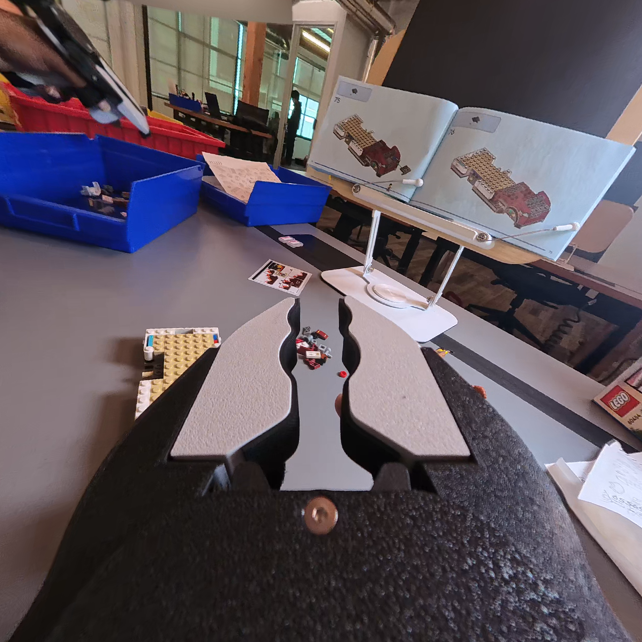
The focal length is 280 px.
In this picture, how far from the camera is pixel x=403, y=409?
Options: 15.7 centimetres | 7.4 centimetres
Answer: 7.4 centimetres
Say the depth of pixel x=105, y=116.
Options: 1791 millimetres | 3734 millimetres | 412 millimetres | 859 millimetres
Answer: 412 millimetres
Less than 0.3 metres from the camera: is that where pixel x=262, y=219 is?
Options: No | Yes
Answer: No
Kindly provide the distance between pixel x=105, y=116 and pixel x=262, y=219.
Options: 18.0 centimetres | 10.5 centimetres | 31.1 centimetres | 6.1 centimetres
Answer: 31.1 centimetres
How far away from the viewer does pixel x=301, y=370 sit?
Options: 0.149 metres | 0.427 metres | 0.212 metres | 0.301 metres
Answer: 0.301 metres
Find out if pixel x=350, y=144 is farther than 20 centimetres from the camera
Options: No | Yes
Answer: Yes
